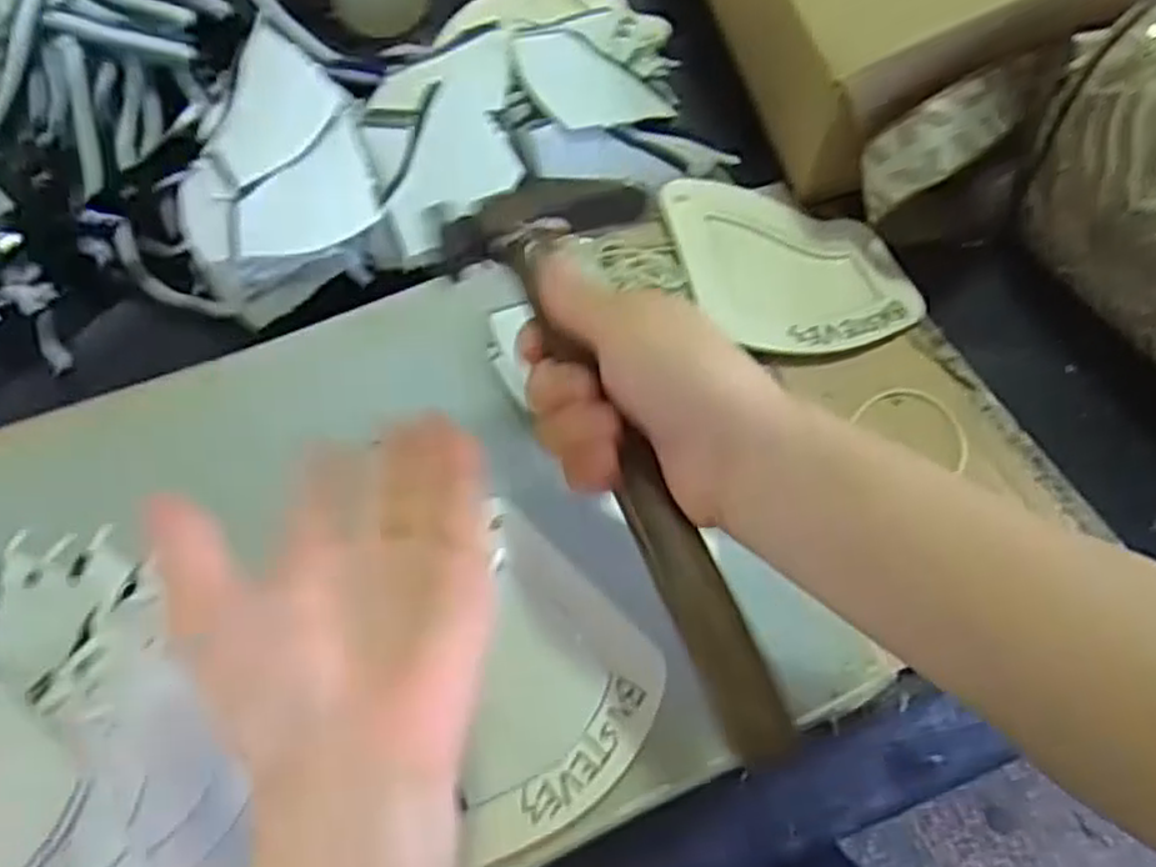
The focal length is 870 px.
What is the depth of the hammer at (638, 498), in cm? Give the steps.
Edge pixels: (476, 205), (797, 745)
Real span parallel to the image plane ≈ 22.9 cm
Span in the image = √((797 - 476)² + (745 - 205)²) = 628 px
Depth = focal length · real span / span in the image = 870 · 22.9 / 628 = 31.7 cm
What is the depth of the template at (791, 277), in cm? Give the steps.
Edge pixels: (661, 216), (926, 304)
Real span parallel to the image plane ≈ 15.5 cm
Span in the image = √((926 - 661)² + (304 - 216)²) = 279 px
Depth = focal length · real span / span in the image = 870 · 15.5 / 279 = 48.3 cm
